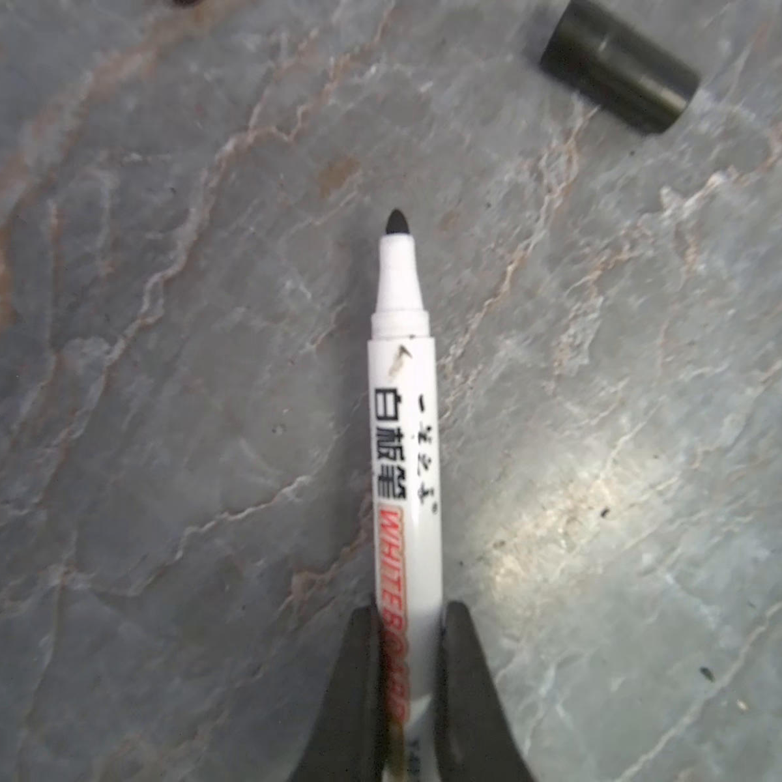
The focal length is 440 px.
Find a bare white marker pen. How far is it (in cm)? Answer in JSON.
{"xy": [402, 346], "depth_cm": 8.5}
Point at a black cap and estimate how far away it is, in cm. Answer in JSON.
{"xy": [597, 55], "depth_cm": 9.8}
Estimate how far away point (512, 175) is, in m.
0.11
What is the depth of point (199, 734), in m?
0.10
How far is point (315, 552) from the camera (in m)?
0.10
